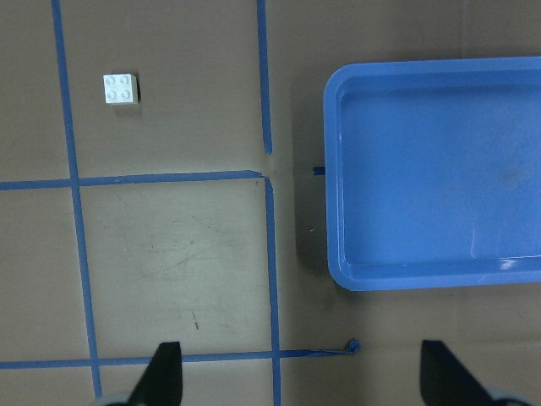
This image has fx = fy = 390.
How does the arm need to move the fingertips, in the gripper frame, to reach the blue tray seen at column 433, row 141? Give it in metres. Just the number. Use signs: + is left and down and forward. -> [-0.182, -0.098, 0.336]
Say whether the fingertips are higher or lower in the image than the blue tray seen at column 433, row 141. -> lower
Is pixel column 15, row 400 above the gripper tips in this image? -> no
